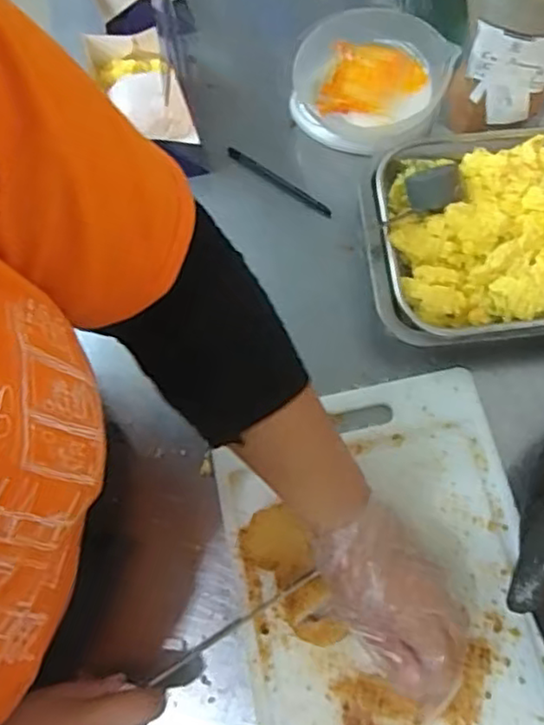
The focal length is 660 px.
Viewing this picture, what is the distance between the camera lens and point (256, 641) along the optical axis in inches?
21.27

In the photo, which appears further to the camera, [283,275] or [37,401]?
[283,275]

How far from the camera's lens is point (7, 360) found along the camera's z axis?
0.276m

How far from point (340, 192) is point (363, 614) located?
0.406 metres

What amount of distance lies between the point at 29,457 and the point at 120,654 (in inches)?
12.86

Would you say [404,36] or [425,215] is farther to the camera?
[404,36]

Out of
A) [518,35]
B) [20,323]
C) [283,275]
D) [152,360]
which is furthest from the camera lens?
[283,275]

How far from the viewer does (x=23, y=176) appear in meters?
0.270

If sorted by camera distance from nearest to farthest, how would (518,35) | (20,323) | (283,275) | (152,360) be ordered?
(20,323), (152,360), (518,35), (283,275)

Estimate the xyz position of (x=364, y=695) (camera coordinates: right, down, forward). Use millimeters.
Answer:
(70, 250, 513)

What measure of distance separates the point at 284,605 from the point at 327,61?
0.534m

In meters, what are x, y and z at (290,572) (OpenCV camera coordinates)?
(0.015, 0.166, 0.535)

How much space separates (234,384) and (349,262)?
24.3 cm

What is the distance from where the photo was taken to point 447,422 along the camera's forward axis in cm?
58.1

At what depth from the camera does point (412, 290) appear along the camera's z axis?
0.590 meters

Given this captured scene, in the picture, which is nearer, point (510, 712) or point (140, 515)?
point (510, 712)

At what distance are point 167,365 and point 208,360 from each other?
0.095 ft

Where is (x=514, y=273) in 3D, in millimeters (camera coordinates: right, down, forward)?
(217, -81, 576)

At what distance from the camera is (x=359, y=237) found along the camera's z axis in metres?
0.659

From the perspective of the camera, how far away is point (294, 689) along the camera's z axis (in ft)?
1.731

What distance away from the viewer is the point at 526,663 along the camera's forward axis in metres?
0.516

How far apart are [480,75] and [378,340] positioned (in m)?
0.268

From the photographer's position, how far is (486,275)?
0.583 metres
